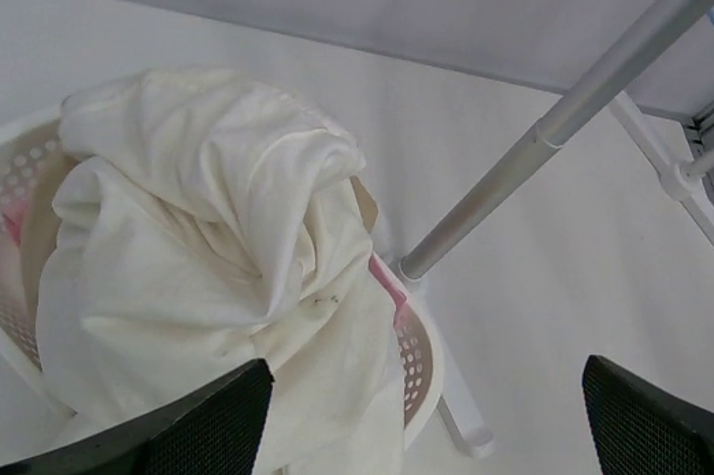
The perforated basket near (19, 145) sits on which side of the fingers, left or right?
Left.
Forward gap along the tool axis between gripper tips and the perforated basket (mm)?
243 millimetres.
